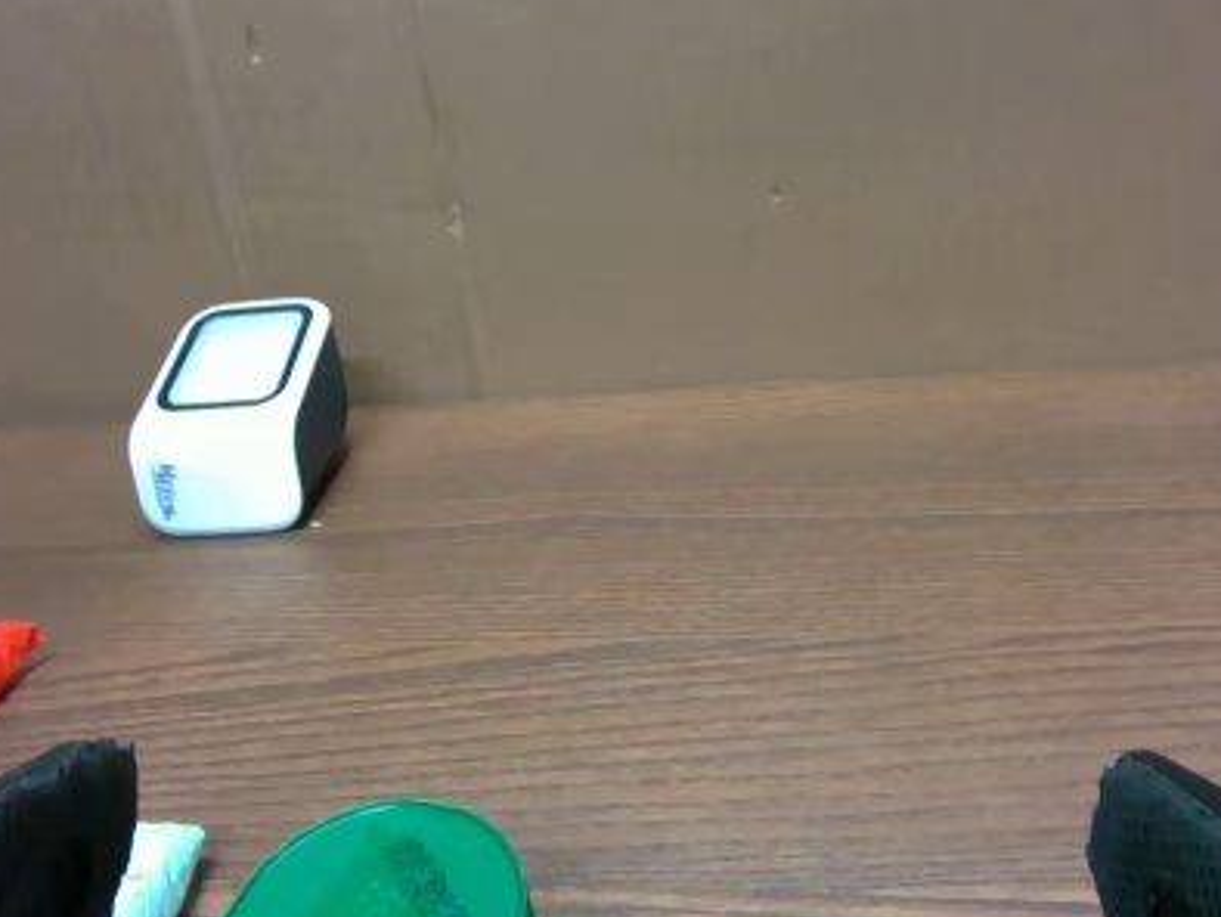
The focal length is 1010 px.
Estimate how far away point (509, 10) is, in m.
0.552
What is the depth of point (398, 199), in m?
0.604
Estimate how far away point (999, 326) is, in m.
0.595
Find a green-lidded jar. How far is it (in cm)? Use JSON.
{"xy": [382, 909], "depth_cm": 20.7}
